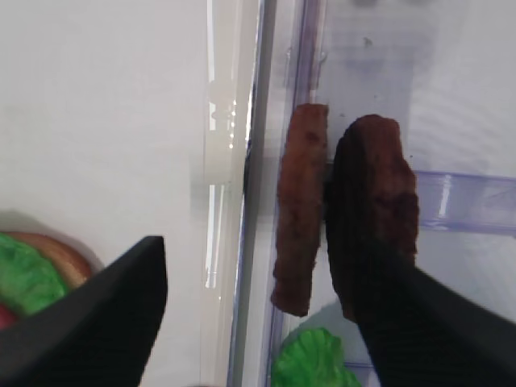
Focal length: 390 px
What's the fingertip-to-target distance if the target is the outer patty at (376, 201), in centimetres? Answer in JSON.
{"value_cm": 4.7}

